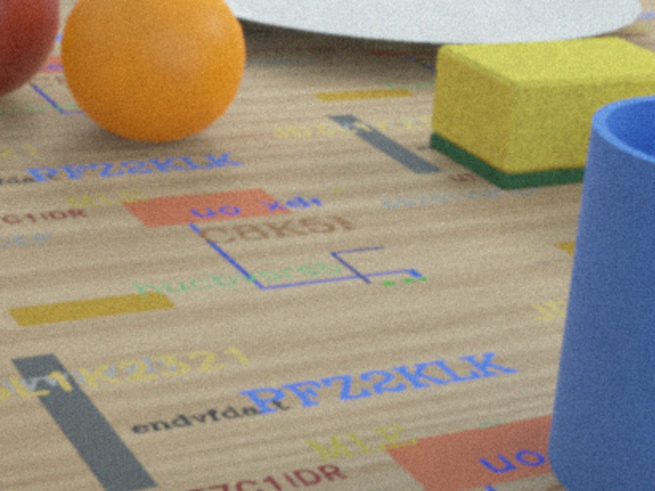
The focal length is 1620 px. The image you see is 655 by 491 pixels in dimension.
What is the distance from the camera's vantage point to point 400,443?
0.397 m

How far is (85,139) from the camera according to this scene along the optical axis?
0.608 metres

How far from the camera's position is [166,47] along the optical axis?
57.5 centimetres

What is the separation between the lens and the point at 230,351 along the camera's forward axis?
1.447 feet

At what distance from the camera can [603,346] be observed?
0.362m
